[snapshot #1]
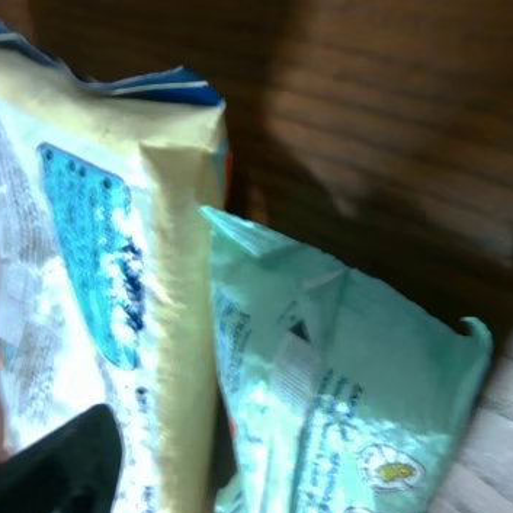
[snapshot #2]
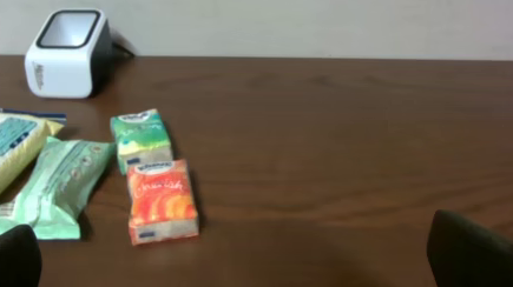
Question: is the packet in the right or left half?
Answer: left

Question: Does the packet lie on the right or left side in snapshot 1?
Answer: right

